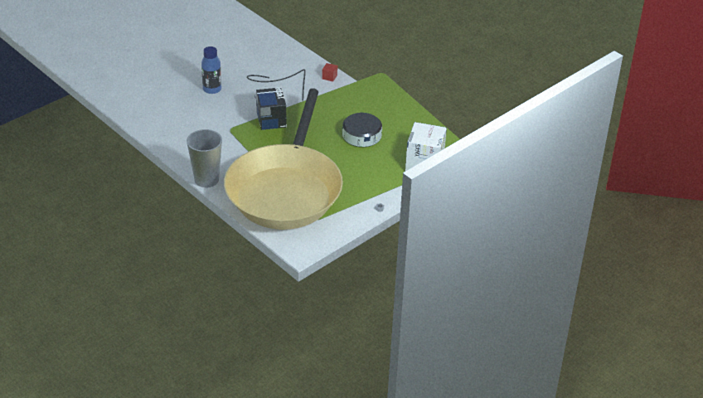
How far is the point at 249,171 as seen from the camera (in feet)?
8.884

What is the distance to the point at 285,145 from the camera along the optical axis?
8.950ft

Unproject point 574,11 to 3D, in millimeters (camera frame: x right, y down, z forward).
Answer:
(799, -672, 4669)

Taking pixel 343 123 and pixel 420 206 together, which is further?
pixel 343 123

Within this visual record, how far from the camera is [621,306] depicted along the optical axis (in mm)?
3556

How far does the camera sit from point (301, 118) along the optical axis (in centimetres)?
277.8

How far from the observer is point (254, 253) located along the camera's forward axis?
367.5 cm

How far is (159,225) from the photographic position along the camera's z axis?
3753 millimetres

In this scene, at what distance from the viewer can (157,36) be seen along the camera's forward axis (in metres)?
3.103

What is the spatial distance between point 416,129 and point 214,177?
16.95 inches

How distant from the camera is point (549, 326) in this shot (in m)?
2.733

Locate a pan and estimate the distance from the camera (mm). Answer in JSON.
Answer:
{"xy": [284, 181], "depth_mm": 2703}

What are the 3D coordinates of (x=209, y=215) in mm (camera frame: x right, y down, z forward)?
(-413, 49, 3788)

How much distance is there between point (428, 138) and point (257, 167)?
360 mm

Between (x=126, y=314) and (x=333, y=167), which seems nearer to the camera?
(x=333, y=167)

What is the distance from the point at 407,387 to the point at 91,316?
131.4 centimetres

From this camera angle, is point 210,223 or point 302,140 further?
point 210,223

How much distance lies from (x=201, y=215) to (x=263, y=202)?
1.166m
